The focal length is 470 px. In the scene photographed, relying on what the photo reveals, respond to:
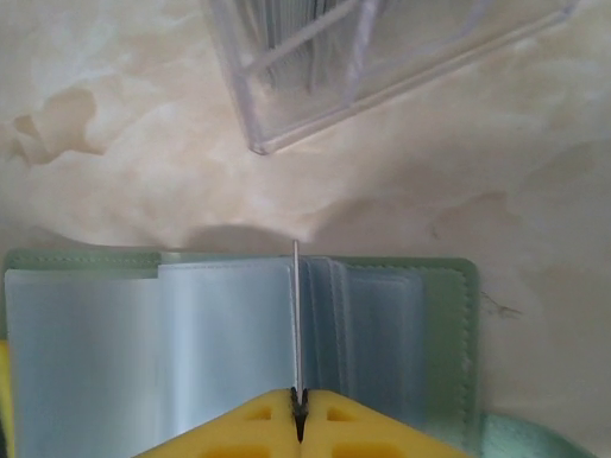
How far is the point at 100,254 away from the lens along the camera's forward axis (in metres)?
0.167

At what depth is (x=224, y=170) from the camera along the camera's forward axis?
0.502 ft

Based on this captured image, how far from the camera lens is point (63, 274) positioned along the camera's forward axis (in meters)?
0.164

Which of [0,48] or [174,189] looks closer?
[174,189]

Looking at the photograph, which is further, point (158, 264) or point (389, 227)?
point (158, 264)

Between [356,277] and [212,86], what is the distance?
7.9cm

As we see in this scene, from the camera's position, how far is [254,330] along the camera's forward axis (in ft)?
0.459

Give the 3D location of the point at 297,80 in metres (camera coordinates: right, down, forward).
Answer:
(-0.002, -0.046, 0.146)

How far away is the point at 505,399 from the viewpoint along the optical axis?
0.124m

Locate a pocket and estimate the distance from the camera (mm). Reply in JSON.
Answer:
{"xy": [222, 336], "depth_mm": 144}

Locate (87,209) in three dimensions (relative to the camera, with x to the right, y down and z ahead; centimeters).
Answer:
(-8.0, -0.7, 17.0)

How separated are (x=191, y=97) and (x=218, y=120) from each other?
1.3cm

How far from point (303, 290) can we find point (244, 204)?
3.5 cm

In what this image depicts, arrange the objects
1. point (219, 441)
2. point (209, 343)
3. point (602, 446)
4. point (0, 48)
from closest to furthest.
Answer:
point (219, 441)
point (602, 446)
point (209, 343)
point (0, 48)

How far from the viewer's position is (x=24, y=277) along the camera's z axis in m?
0.161

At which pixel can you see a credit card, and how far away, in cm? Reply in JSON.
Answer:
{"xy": [296, 318], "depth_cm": 13.4}

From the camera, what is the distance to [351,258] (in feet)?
0.455

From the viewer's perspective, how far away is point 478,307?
0.127 meters
